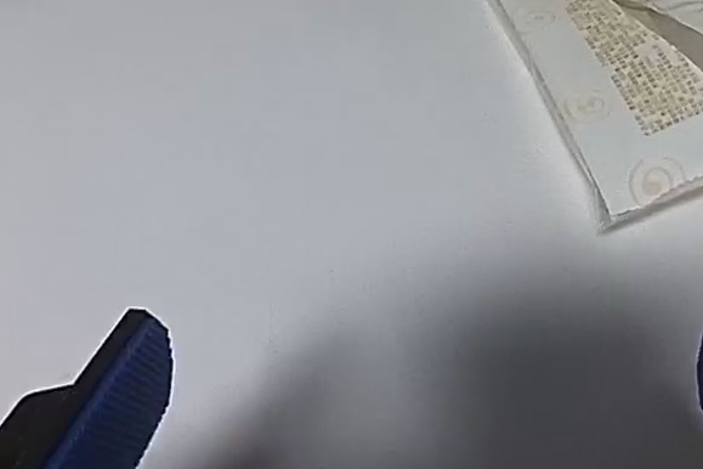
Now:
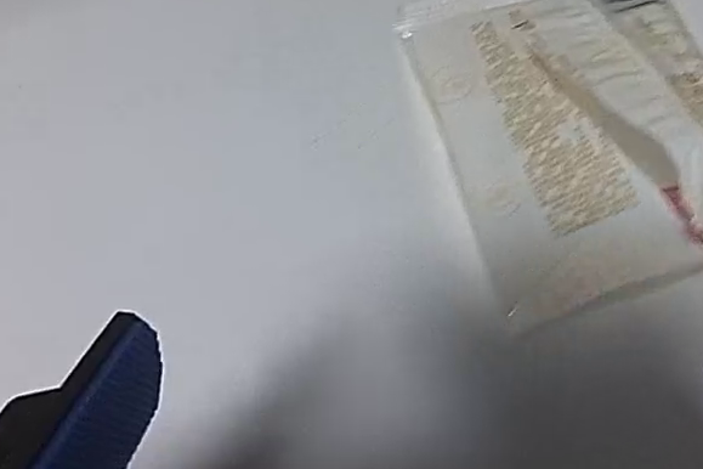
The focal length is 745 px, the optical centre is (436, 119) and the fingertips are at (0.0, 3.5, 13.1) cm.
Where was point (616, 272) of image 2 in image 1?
[697, 166]
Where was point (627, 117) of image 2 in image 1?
[700, 32]
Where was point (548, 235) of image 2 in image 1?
[638, 133]
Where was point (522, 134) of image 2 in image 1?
[606, 53]
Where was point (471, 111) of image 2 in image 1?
[554, 36]
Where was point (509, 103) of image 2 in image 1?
[589, 30]
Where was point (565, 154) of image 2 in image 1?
[646, 68]
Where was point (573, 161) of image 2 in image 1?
[654, 73]
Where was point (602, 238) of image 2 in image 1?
[685, 136]
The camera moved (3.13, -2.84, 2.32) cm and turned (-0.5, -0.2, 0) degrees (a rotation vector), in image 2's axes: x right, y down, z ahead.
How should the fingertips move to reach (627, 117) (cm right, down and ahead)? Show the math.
Match in image 1: (700, 32)
Lens distortion: small
With the camera's turn undone = (700, 32) rotated by (0.5, 0.2, 0) degrees = (703, 25)
Parallax in y = 25 - 117 = -92 px
Pixels from centre = 25 - 119 = -94 px
Depth = (focal length * move down - pixels from centre * move ahead) / parallax = (745 * (-2.84) - (-94) * 2.32) / (-92) = (-2115.8 - (-218.08)) / (-92) = -1897.72 / (-92) = 20.6 cm
Right of the camera = (x - centre x) * depth / focal length = (627 - 436) * 20.6 / 745 = 5.3 cm
Down from the camera = (y - centre y) * depth / focal length = (117 - 119) * 20.6 / 745 = -0.1 cm
Offset = (right, down, depth) - fingertips = (5.3, -0.1, 20.6) - (0.0, 3.5, 13.1) = (5.3, -3.6, 7.5) cm
If I closed now, would that point be between the fingertips? no
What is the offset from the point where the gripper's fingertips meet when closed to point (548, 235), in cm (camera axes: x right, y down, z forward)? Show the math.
Match in image 1: (638, 133)
Lens distortion: small
With the camera's turn undone = (638, 133) rotated by (0.5, 0.2, 0) degrees = (641, 127)
Parallax in y = 127 - 235 = -108 px
Pixels from centre = 127 - 119 = 8 px
Depth = (focal length * move down - pixels from centre * move ahead) / parallax = (745 * (-2.84) - 8 * 2.32) / (-108) = (-2115.8 - 18.56) / (-108) = -2134.36 / (-108) = 19.8 cm
Right of the camera = (x - centre x) * depth / focal length = (548 - 436) * 19.8 / 745 = 3.0 cm
Down from the camera = (y - centre y) * depth / focal length = (235 - 119) * 19.8 / 745 = 3.1 cm
Offset = (right, down, depth) - fingertips = (3.0, 3.1, 19.8) - (0.0, 3.5, 13.1) = (3.0, -0.4, 6.7) cm
If I closed now, would that point be between the fingertips? no
